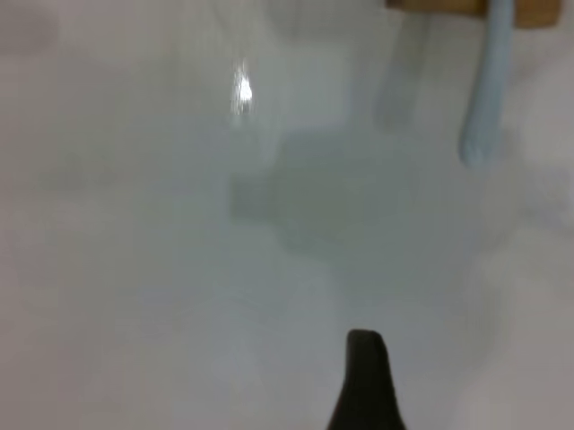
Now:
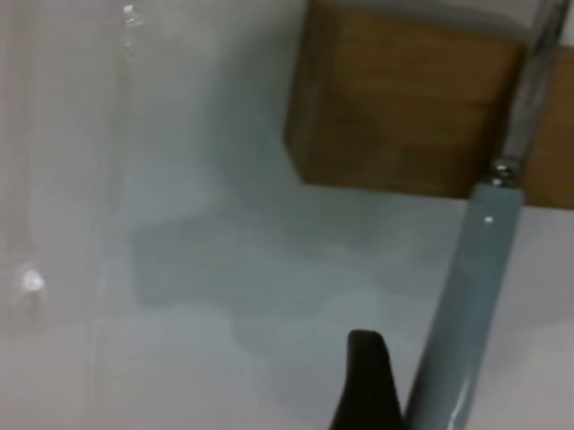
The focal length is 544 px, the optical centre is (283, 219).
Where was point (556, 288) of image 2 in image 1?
[562, 143]
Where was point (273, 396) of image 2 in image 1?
[368, 215]
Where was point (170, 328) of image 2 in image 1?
[308, 155]
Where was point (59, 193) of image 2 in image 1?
[255, 58]
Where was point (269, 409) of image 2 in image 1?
[366, 225]
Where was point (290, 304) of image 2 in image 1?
[382, 143]
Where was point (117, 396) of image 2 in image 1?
[272, 203]
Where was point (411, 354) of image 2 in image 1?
[462, 189]
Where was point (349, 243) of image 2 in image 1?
[420, 101]
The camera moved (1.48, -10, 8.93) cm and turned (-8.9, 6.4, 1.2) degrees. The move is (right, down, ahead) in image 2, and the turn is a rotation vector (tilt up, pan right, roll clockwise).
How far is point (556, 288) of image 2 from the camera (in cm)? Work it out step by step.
Match in image 1: (562, 143)
Lens distortion: small
Without the rotation = (562, 143) rotated by (8.9, -6.4, -1.2) degrees = (495, 55)
Parallax in y = 55 − 288 = -233 px
Pixels from centre = 55 − 219 = -164 px
Depth = (focal length × move down − pixels from centre × move ahead) / parallax = (544 × (-10) − (-164) × 8.93) / (-233) = (-5440 − (-1464.52)) / (-233) = -3975.48 / (-233) = 17.1 cm
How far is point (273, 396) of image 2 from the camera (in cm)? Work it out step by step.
Match in image 1: (368, 215)
Lens distortion: small
Without the rotation = (368, 215) rotated by (8.9, -6.4, -1.2) degrees = (306, 129)
Parallax in y = 129 − 396 = -267 px
Pixels from centre = 129 − 219 = -90 px
Depth = (focal length × move down − pixels from centre × move ahead) / parallax = (544 × (-10) − (-90) × 8.93) / (-267) = (-5440 − (-803.7)) / (-267) = -4636.3 / (-267) = 17.4 cm
